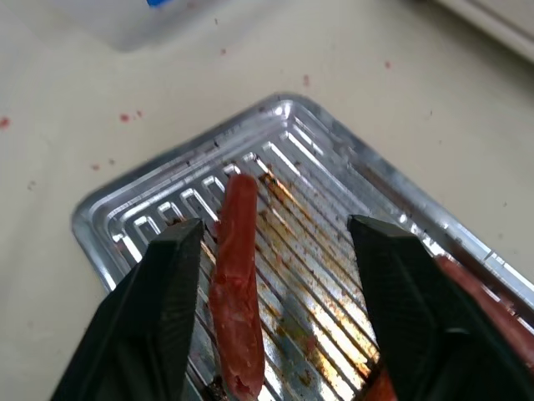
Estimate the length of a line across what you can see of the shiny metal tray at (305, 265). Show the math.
Actual size: about 13.9 cm
Opposite edges: (229, 120), (366, 379)
Apparent size = sqrt((366 - 229)^2 + (379 - 120)^2) = 293 px
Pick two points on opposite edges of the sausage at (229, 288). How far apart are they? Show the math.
Actual size: about 1.8 cm
Opposite edges: (209, 289), (256, 287)
Apparent size = sqrt((256 - 209)^2 + (289 - 287)^2) = 47 px
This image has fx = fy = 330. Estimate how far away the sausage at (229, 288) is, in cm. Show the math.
Depth = focal length * actual size / apparent size = 330 * 1.8 / 47 = 12.6 cm
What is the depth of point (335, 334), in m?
0.14
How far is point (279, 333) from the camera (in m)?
0.14
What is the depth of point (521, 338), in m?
0.13
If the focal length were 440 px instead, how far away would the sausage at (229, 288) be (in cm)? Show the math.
Depth = focal length * actual size / apparent size = 440 * 1.8 / 47 = 16.9 cm
